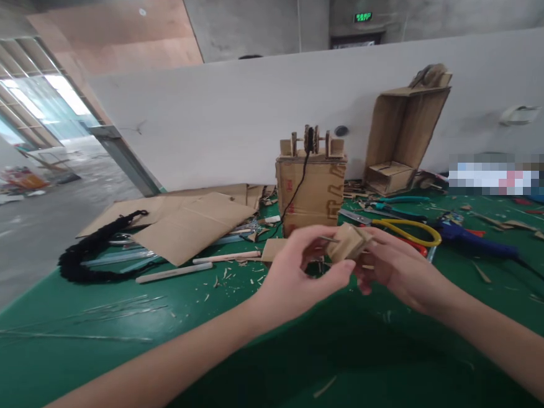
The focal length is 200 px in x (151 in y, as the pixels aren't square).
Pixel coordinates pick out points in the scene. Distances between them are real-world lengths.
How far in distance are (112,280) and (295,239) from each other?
36.6 centimetres

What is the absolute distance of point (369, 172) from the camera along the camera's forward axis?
0.520 meters

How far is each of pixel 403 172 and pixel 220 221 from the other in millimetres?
452

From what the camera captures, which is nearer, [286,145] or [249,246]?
[286,145]

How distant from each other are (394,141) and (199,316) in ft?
1.882

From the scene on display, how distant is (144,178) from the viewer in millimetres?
615

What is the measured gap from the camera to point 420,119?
1.219ft

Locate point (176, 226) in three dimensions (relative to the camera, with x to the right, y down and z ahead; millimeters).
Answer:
(-214, 67, 459)

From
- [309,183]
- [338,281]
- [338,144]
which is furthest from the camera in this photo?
[309,183]

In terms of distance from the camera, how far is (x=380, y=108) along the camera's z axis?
373 millimetres

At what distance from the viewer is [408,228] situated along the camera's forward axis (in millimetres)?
374

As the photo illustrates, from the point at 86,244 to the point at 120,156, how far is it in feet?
1.015

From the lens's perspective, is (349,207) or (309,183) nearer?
(309,183)

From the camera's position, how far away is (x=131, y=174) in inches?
23.44

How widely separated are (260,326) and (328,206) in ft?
0.718

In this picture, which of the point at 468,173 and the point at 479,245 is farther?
the point at 468,173

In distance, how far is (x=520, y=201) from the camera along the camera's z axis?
0.404 m

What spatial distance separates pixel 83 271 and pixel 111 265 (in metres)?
0.045

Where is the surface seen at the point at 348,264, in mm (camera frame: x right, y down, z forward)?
(74, 78, 185)

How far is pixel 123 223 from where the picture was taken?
0.510m

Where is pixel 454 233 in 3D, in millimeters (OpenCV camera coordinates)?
(327, 69, 327)

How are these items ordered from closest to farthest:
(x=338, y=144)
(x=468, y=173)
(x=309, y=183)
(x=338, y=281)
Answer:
(x=338, y=281) < (x=338, y=144) < (x=309, y=183) < (x=468, y=173)

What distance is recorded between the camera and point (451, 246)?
1.018 ft
